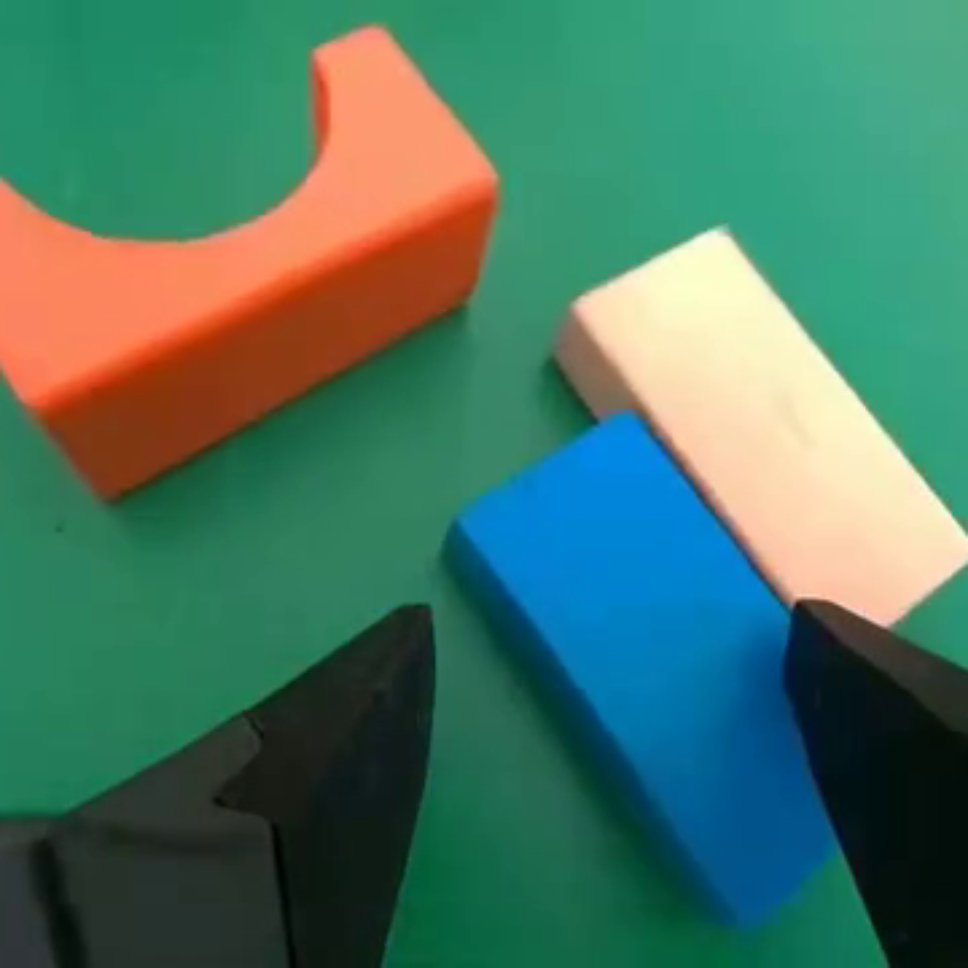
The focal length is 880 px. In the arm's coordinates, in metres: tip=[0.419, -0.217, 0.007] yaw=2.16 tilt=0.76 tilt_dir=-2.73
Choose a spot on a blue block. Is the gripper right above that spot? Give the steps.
Blue block: pixel (643, 660)
Where the gripper would land: (612, 637)
Gap right in the image ≈ 0.003 m
Gap up in the image ≈ -0.003 m
Image right, in the arm's axes = (cos(yaw), sin(yaw)) = (cos(2.16), sin(2.16)) = (-0.556, 0.831)
Image up, in the arm's axes = (-sin(yaw), cos(yaw)) = (-0.831, -0.556)
Move = gap right × image right + gap up × image up = 0.003 × (-0.556, 0.831) + (-0.003) × (-0.831, -0.556) = (0.001, 0.004) m
New position = tip + move = (0.419, -0.217) + (0.001, 0.004) = (0.420, -0.213) m
Length of the move = √(0.001² + 0.004²) = 0.004 m
Lined up (within 0.02 m)? 0.004 < 0.02, so yes
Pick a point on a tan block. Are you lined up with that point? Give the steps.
Tan block: pixel (764, 418)
Where the gripper would land: (612, 637)
Gap right in the image ≈ 0.020 m
Gap up in the image ≈ 0.030 m
Image right, in the arm's axes = (cos(yaw), sin(yaw)) = (cos(2.16), sin(2.16)) = (-0.556, 0.831)
Image up, in the arm's axes = (-sin(yaw), cos(yaw)) = (-0.831, -0.556)
Move = gap right × image right + gap up × image up = 0.020 × (-0.556, 0.831) + 0.030 × (-0.831, -0.556) = (-0.036, 0.000) m
New position = tip + move = (0.419, -0.217) + (-0.036, 0.000) = (0.383, -0.217) m
Length of the move = √((-0.036)² + 0.000²) = 0.036 m
Lined up (within 0.02 m)? 0.036 ≥ 0.02, so no
